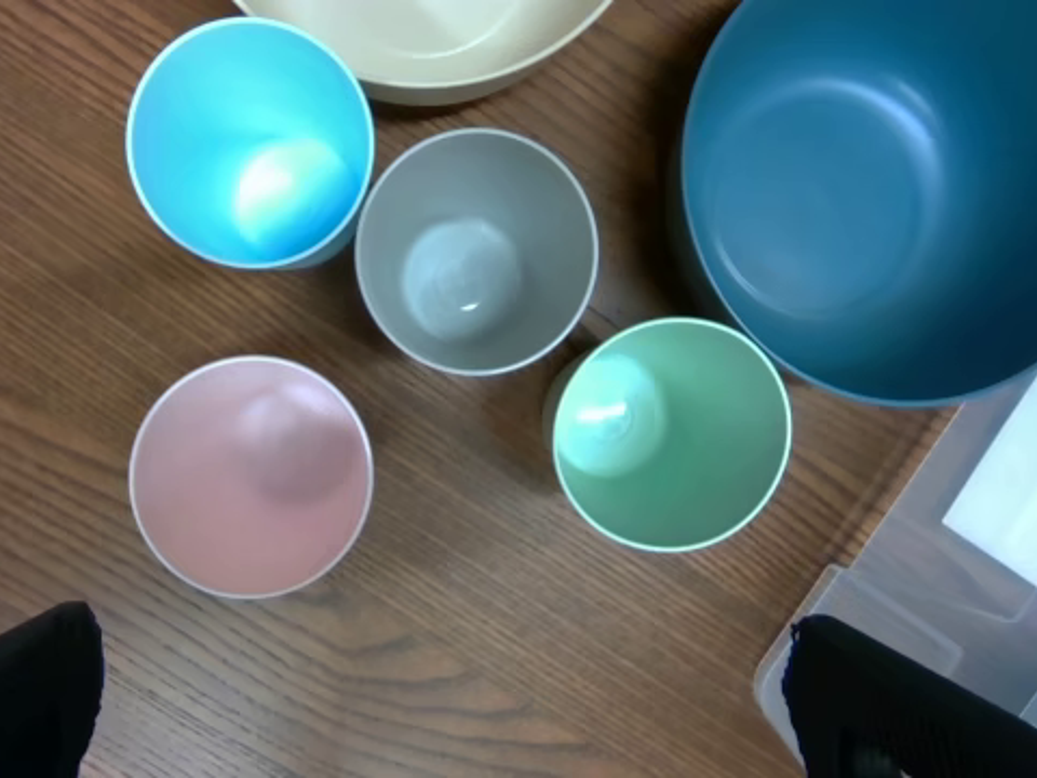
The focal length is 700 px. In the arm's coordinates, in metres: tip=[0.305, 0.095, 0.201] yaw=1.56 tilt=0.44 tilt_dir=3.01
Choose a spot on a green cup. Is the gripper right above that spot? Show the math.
Green cup: at (666, 413)
Spot straight below the gripper: (423, 458)
Offset right in the picture: about 0.106 m
Offset up in the picture: about 0.020 m
Picture right, in the arm's axes = (cos(yaw), sin(yaw)) = (cos(1.56), sin(1.56)) = (0.011, 1.000)
Picture up, in the arm's axes = (-sin(yaw), cos(yaw)) = (-1.000, 0.011)
Move = offset right * picture right + offset up * picture up = 0.106 * (0.011, 1.000) + 0.020 * (-1.000, 0.011) = (-0.019, 0.106) m
Goal = tip + move = (0.305, 0.095) + (-0.019, 0.106) = (0.286, 0.201) m
Distance to move = sqrt((-0.019)^2 + 0.106^2) = 0.108 m
Lined up (within 0.02 m)? 0.108 >= 0.02, so no
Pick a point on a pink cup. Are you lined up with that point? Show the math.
Pink cup: at (253, 474)
Spot straight below the gripper: (423, 458)
Offset right in the picture: about -0.071 m
Offset up in the picture: about -0.005 m
Picture right, in the arm's axes = (cos(yaw), sin(yaw)) = (cos(1.56), sin(1.56)) = (0.011, 1.000)
Picture up, in the arm's axes = (-sin(yaw), cos(yaw)) = (-1.000, 0.011)
Move = offset right * picture right + offset up * picture up = -0.071 * (0.011, 1.000) + (-0.005) * (-1.000, 0.011) = (0.004, -0.071) m
Goal = tip + move = (0.305, 0.095) + (0.004, -0.071) = (0.309, 0.024) m
Distance to move = sqrt(0.004^2 + (-0.071)^2) = 0.071 m
Lined up (within 0.02 m)? 0.071 >= 0.02, so no
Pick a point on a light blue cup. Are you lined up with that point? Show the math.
Light blue cup: at (247, 128)
Spot straight below the gripper: (423, 458)
Offset right in the picture: about -0.070 m
Offset up in the picture: about 0.134 m
Picture right, in the arm's axes = (cos(yaw), sin(yaw)) = (cos(1.56), sin(1.56)) = (0.011, 1.000)
Picture up, in the arm's axes = (-sin(yaw), cos(yaw)) = (-1.000, 0.011)
Move = offset right * picture right + offset up * picture up = -0.070 * (0.011, 1.000) + 0.134 * (-1.000, 0.011) = (-0.135, -0.069) m
Goal = tip + move = (0.305, 0.095) + (-0.135, -0.069) = (0.170, 0.026) m
Distance to move = sqrt((-0.135)^2 + (-0.069)^2) = 0.152 m
Lined up (within 0.02 m)? 0.152 >= 0.02, so no
